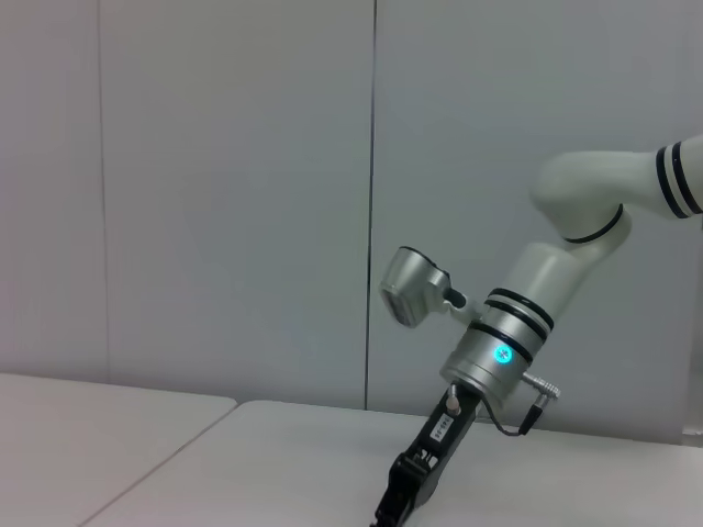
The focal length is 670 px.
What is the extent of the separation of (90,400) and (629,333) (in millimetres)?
669

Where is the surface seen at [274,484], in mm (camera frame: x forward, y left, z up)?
(642, 67, -208)

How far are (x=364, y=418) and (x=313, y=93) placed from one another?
0.40 metres

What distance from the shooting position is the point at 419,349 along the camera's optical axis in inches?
33.22

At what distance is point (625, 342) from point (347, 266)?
13.41 inches

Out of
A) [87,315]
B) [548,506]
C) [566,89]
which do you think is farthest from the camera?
[87,315]

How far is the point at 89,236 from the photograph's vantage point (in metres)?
0.92

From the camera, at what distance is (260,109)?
839mm

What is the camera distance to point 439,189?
0.81 metres

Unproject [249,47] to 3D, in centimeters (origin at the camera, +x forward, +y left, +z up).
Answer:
(83.1, 11.6, 27.1)

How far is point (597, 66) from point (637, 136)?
3.56 inches

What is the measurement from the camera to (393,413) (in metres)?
0.86

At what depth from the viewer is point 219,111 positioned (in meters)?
0.85

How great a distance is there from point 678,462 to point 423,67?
0.52m

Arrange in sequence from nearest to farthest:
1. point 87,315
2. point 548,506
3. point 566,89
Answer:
point 548,506 < point 566,89 < point 87,315

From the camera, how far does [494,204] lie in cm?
79.6

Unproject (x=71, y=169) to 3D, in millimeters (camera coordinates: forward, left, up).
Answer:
(905, 365, 131)

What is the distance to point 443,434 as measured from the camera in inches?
20.71

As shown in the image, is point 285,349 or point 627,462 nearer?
point 627,462

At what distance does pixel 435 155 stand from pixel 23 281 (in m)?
0.60

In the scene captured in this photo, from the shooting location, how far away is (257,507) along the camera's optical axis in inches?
23.49

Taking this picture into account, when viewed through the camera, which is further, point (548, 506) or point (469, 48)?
point (469, 48)

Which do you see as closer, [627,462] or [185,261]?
[627,462]
